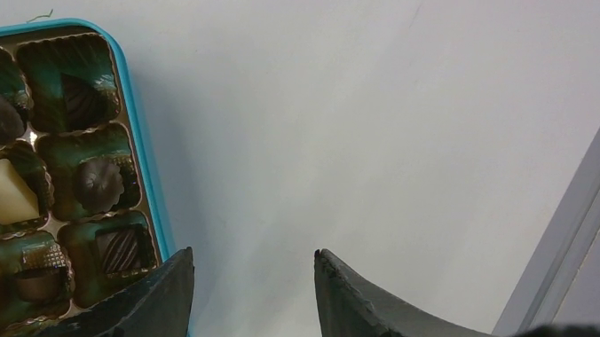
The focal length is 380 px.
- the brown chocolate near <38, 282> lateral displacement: 11.2 cm left
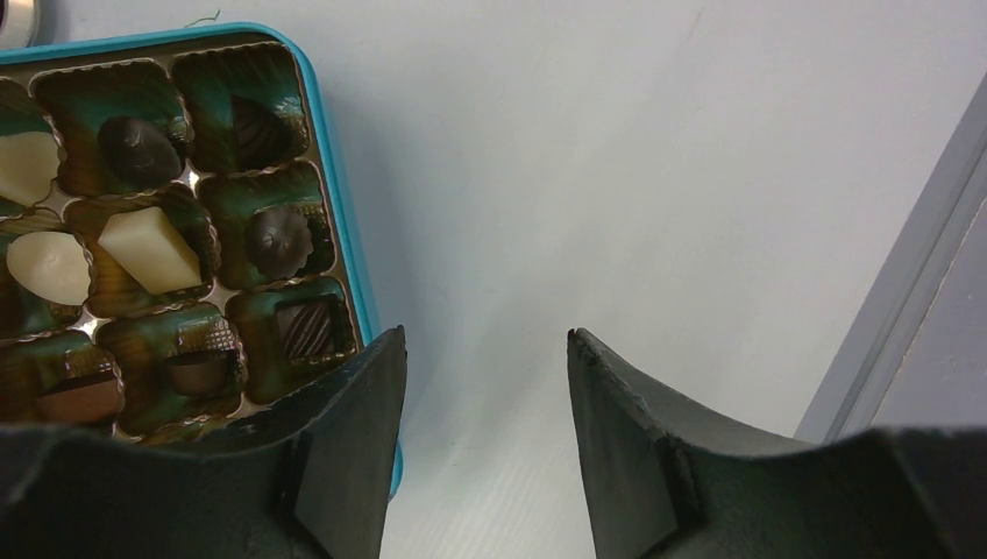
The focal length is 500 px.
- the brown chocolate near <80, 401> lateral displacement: 13.9 cm left
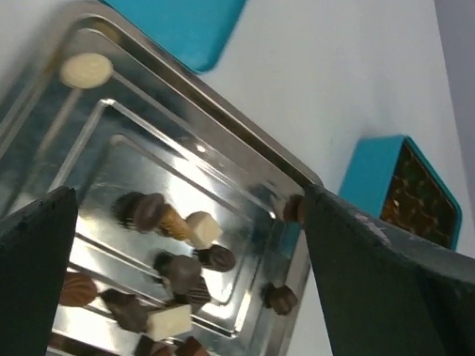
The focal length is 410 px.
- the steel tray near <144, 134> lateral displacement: 4.0 cm left
